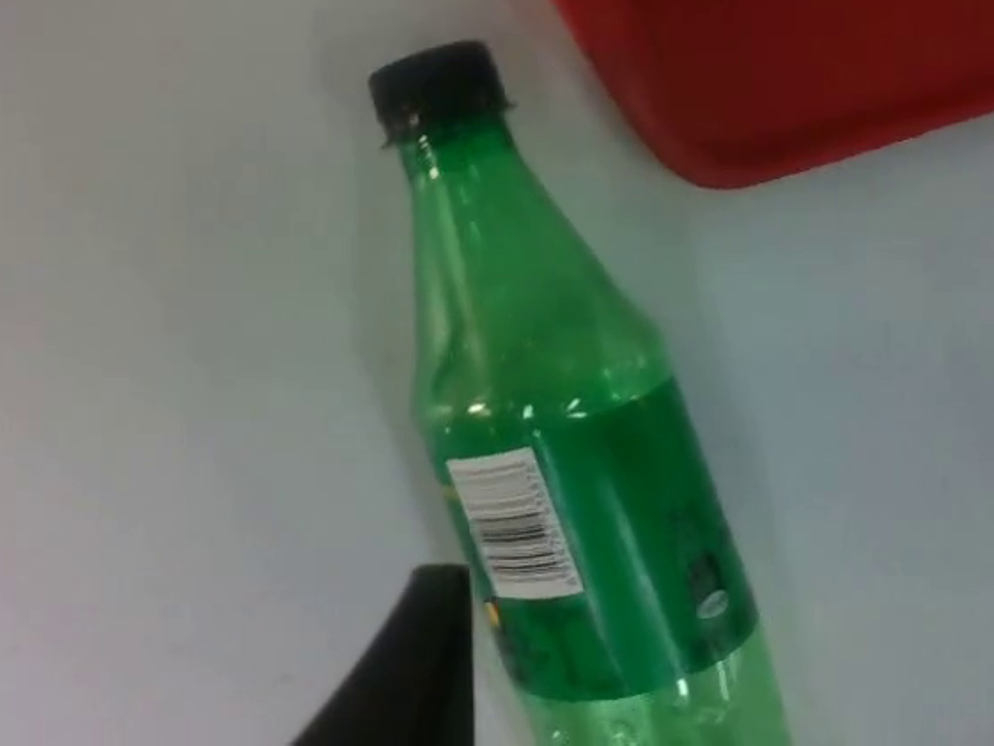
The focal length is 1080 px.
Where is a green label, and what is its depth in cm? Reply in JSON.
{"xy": [613, 587], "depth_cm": 22.9}
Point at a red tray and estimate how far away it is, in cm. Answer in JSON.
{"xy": [771, 36], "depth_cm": 28.8}
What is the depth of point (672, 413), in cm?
24.0
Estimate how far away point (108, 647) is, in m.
0.269
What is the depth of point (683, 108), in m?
0.278
